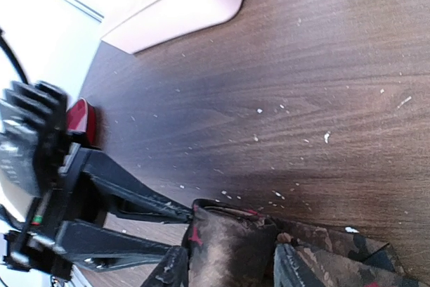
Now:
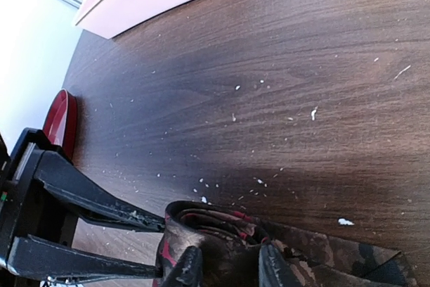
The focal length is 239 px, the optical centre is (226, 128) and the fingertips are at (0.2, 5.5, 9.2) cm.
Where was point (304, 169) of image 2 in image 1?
[317, 185]
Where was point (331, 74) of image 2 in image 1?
[343, 103]
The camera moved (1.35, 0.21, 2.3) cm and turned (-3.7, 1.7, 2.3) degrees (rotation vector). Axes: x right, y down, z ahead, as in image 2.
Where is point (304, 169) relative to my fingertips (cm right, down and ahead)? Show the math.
In image 1: (317, 185)
Lens distortion: small
Without the rotation = (317, 185) rotated by (3.7, -1.7, -2.3) degrees = (310, 165)
Disparity in x = 310 - 304 = 6 px, too small to triangulate
Estimated depth ≈ 13.9 cm
Right of the camera ≈ 4.7 cm
Down from the camera ≈ 2.5 cm
From the fingertips = (right, down, depth) - fingertips = (4.7, 2.5, 13.9) - (0.2, 5.5, 9.2) = (4.5, -3.0, 4.7) cm
Is that point where the fingertips would close? no
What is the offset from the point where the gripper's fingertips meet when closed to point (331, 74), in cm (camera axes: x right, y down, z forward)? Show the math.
In image 1: (343, 103)
Lens distortion: too large to triangulate
Estimated depth ≈ 14.3 cm
Right of the camera ≈ 6.9 cm
Down from the camera ≈ -3.6 cm
From the fingertips = (right, down, depth) - fingertips = (6.9, -3.6, 14.3) - (0.2, 5.5, 9.2) = (6.7, -9.1, 5.1) cm
Is that point where the fingertips would close? no
